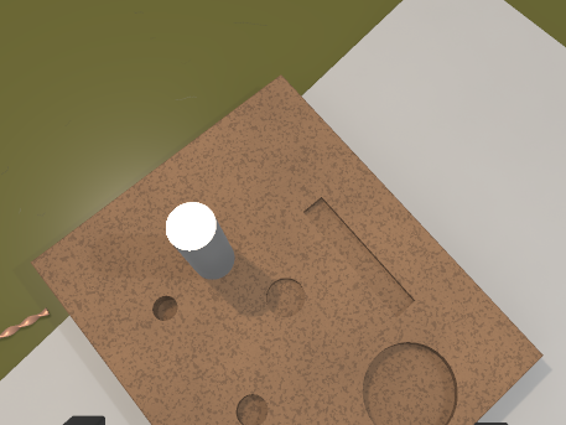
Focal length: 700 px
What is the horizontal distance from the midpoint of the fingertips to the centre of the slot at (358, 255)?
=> Around 7.2 cm
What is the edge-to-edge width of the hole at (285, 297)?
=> Around 1.5 cm
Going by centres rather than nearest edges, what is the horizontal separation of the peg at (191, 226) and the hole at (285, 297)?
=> Around 3.3 cm
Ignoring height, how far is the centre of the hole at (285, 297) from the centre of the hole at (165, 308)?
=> Around 4.7 cm
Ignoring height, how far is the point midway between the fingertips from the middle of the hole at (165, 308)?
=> Around 7.4 cm
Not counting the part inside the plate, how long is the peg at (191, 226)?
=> Around 5.1 cm
